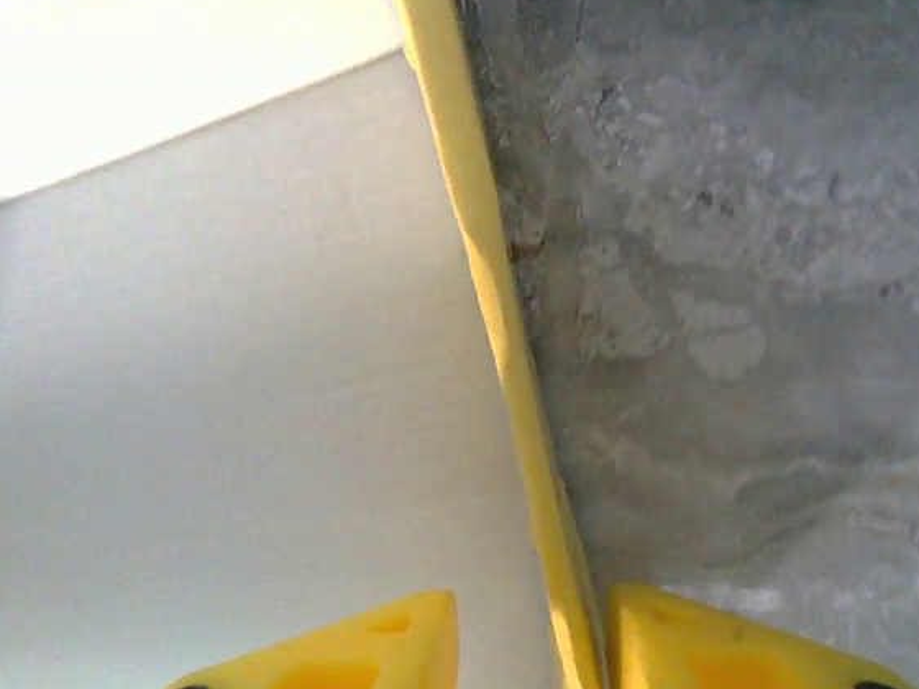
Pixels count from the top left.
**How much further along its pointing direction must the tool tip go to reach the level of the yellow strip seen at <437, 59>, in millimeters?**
42 mm

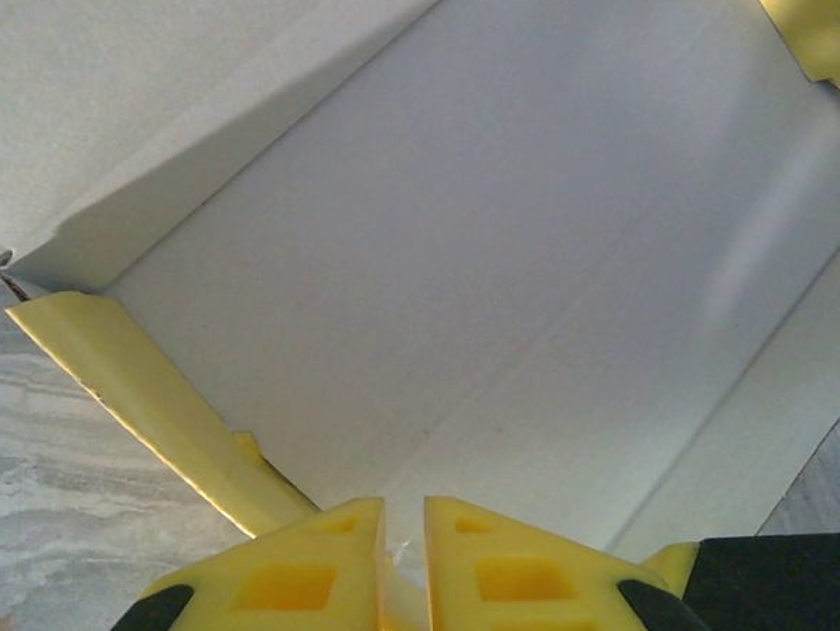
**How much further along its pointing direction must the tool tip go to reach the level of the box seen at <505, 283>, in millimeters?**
60 mm

